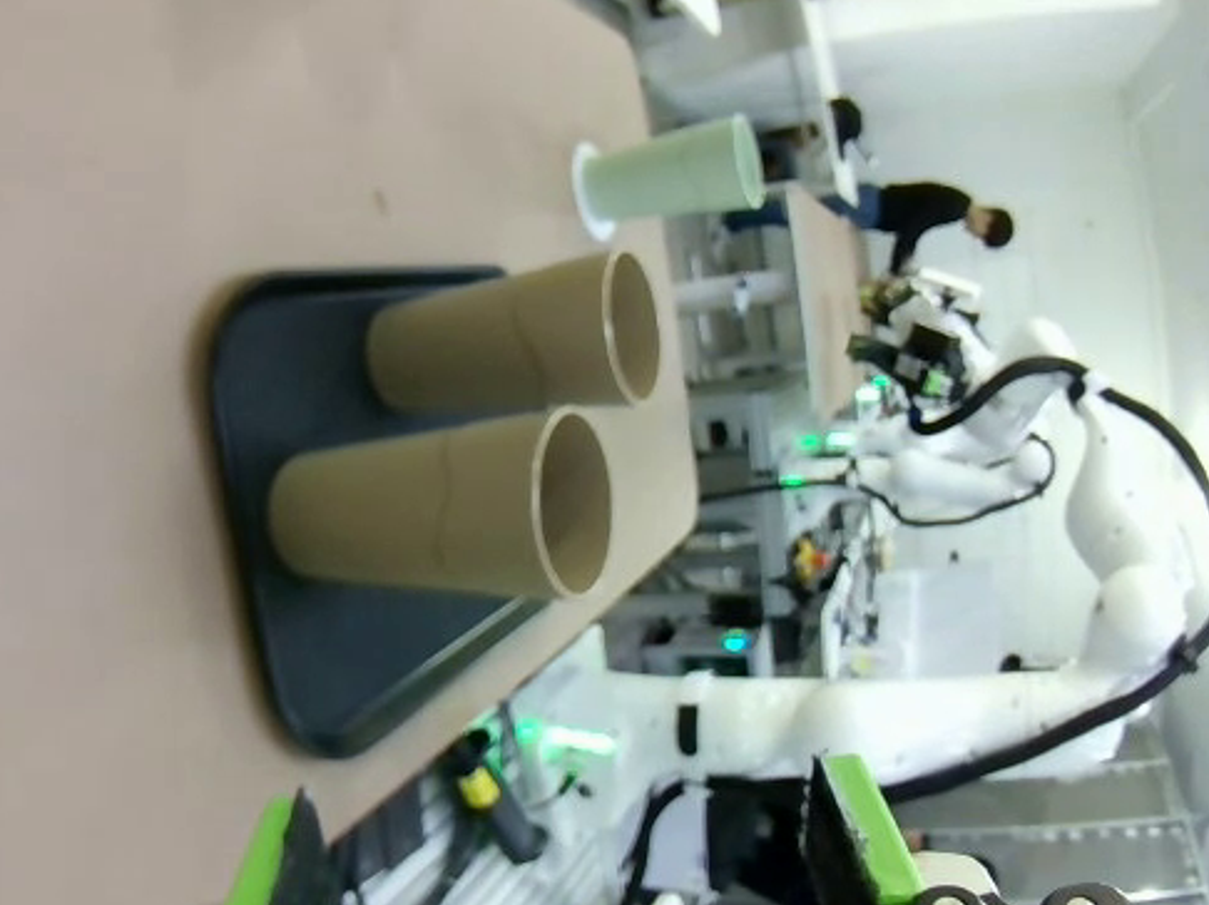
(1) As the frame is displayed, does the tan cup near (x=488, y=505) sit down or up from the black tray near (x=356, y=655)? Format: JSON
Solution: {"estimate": "up"}
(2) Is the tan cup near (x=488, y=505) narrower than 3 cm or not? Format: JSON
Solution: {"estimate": false}
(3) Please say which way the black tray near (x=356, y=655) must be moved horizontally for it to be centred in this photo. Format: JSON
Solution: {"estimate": "right"}
